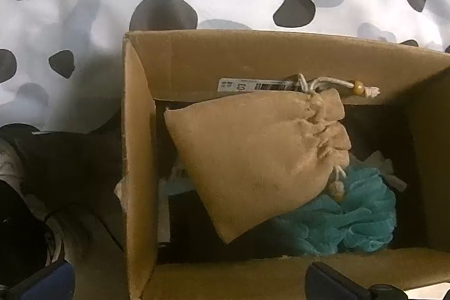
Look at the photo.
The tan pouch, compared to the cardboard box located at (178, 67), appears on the right side in the image.
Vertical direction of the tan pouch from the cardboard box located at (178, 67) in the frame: down
